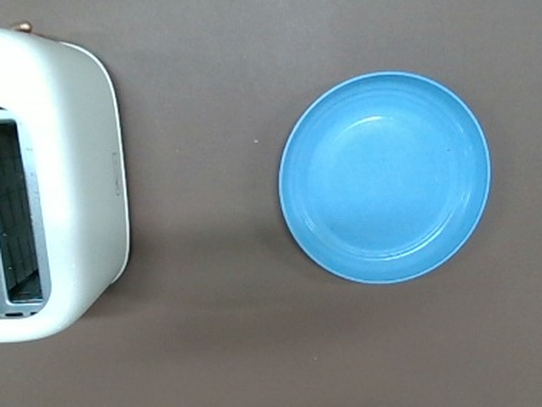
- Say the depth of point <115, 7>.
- 20.2 inches
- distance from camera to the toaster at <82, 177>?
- 16.1 inches
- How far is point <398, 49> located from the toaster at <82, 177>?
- 12.1 inches
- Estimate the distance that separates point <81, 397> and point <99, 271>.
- 8.4 inches
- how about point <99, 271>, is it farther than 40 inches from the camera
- nope
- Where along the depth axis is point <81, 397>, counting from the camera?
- 22.6 inches
